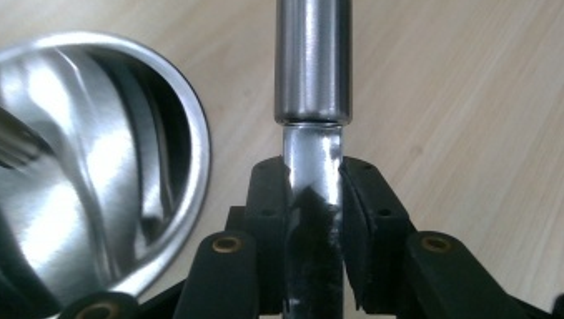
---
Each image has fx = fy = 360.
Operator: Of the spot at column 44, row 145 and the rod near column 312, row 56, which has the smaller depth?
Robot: The rod near column 312, row 56
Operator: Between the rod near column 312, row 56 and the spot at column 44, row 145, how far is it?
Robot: Around 13.4 centimeters
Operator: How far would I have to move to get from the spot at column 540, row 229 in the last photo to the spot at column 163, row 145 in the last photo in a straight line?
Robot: Around 17.1 centimeters
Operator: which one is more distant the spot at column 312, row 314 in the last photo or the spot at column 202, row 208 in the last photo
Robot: The spot at column 202, row 208 in the last photo
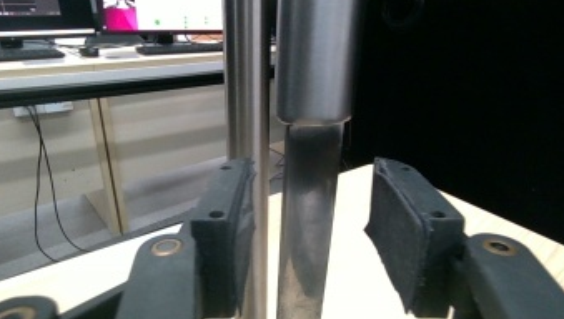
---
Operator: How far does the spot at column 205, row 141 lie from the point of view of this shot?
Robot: Around 161.8 centimeters
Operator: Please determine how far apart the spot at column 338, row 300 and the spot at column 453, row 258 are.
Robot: Around 35.3 centimeters
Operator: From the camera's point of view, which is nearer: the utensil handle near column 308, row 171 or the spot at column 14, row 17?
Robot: The utensil handle near column 308, row 171
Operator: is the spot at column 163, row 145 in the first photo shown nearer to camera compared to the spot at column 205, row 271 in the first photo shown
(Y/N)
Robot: N
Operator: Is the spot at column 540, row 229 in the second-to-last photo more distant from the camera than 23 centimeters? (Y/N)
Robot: N
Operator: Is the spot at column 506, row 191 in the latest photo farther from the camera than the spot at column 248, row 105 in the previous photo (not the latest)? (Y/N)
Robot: Y
